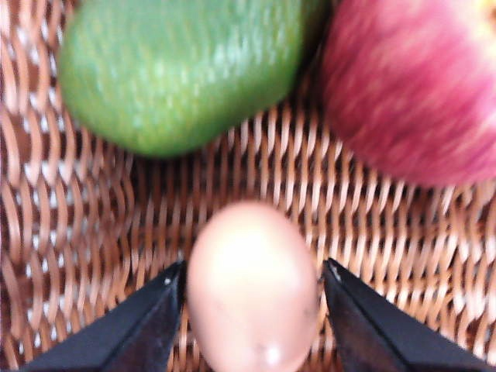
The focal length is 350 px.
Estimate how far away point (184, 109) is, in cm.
9.2
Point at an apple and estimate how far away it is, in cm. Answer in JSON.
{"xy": [408, 66], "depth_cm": 7.4}
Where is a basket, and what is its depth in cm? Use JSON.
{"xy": [97, 216], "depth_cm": 12.5}
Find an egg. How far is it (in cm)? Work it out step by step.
Position in the image: (252, 279)
Endpoints: (187, 286), (317, 286)
Span in pixels = 317 − 187 = 130 px
Physical span ≈ 3.9 cm
Depth = focal length × physical span ÷ span in pixels = 350 × 3.9 ÷ 130 = 10.5 cm
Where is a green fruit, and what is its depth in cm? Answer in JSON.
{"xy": [159, 75], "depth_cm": 8.6}
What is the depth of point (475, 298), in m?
0.133
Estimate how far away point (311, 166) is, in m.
0.140
